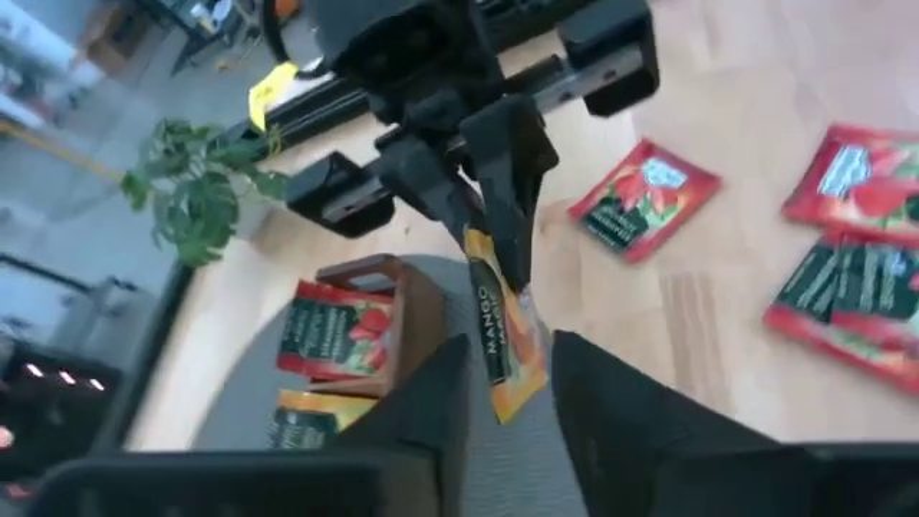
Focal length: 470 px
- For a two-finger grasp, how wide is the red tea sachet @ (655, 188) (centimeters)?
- 7.3 centimeters
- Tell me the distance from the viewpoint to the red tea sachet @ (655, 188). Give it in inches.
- 11.7 inches
